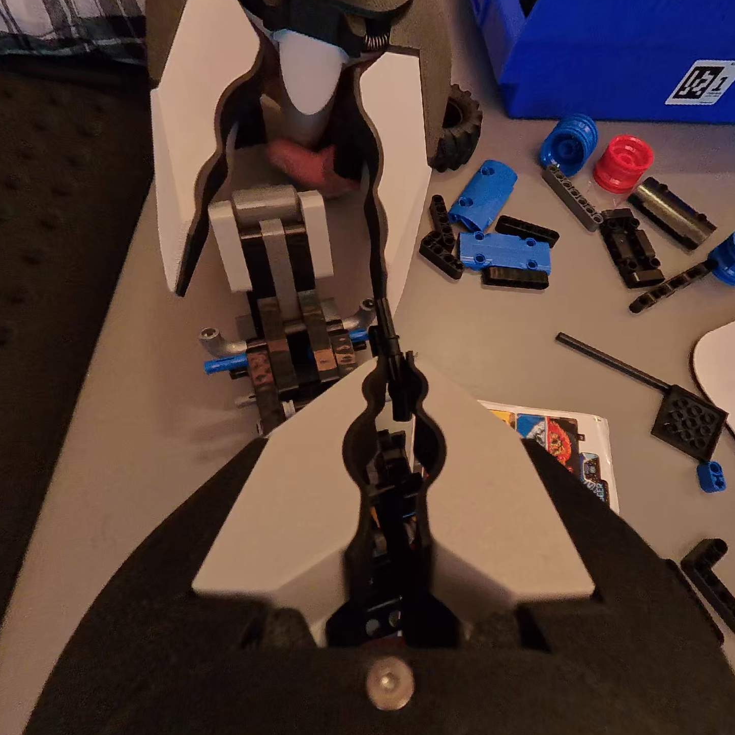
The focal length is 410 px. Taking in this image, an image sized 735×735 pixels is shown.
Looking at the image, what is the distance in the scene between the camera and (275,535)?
71 mm

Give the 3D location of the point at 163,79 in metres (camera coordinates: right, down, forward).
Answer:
(-0.065, -0.092, 0.147)

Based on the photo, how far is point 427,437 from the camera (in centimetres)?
10.0

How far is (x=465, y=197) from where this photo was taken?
261 millimetres

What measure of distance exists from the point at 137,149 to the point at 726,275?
0.367 meters

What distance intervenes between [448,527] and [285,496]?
0.104 ft

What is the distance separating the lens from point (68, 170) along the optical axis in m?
0.239

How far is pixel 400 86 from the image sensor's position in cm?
16.5

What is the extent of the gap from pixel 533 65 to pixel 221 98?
0.722ft

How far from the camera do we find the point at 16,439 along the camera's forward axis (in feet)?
0.592

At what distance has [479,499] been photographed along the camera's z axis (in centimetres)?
7.6

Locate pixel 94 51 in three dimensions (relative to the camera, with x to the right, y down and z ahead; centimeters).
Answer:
(-15.7, -18.2, 26.9)

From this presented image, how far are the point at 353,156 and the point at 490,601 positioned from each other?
0.196 meters

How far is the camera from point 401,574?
12.8 centimetres

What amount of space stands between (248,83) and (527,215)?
0.186m

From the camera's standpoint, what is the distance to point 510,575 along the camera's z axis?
62mm

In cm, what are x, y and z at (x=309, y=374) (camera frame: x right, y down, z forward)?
(-2.1, 0.4, 16.1)

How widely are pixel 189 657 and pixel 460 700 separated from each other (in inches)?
1.42
